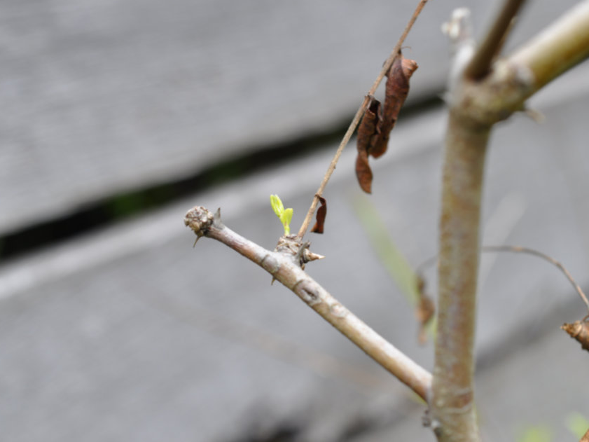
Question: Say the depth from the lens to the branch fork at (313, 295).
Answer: Approx. 19.6 centimetres.

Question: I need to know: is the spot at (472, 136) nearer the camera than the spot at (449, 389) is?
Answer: Yes.

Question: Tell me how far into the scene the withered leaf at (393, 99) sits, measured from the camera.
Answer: Approx. 21.7 centimetres.

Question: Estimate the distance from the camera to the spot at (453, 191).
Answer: Approx. 18.0 centimetres.

